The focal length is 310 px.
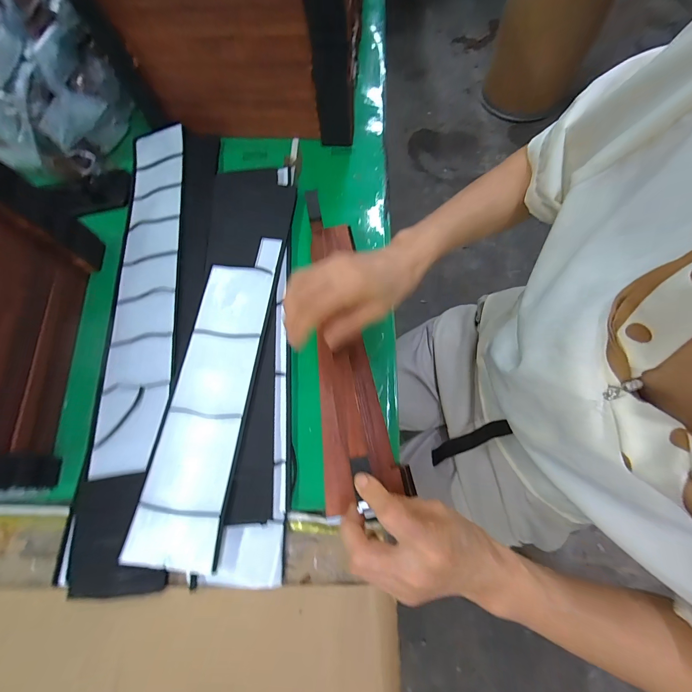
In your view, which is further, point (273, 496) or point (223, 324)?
point (223, 324)

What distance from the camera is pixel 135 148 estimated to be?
1.767ft

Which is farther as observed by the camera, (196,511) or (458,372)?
(458,372)

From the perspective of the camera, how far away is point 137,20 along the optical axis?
407mm

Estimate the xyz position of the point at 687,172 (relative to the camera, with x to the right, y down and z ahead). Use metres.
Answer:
(0.176, -0.089, 0.160)

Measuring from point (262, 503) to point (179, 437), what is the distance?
0.389 feet

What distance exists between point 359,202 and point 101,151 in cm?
47.4

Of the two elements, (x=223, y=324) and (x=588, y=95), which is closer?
(x=588, y=95)

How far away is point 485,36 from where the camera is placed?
1.76 metres

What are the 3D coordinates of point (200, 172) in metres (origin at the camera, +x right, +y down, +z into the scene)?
(-0.243, -0.289, 0.519)

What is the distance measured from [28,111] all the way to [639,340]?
73.3 cm

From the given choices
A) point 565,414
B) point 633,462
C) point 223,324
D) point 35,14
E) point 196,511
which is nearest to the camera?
point 633,462

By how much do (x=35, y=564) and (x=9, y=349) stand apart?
9.14 inches

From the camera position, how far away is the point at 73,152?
1.636 feet

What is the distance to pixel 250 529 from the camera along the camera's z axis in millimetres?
318

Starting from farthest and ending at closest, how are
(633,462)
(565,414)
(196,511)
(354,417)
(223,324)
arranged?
(223,324), (196,511), (354,417), (565,414), (633,462)

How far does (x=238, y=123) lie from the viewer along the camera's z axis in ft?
1.74

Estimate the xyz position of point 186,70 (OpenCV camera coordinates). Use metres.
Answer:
(-0.235, -0.408, 0.461)

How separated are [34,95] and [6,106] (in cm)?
3.7

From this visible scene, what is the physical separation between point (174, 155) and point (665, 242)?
0.63 meters

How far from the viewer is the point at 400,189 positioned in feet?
4.34

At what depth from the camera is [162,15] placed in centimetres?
40.3

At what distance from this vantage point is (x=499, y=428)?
0.36m
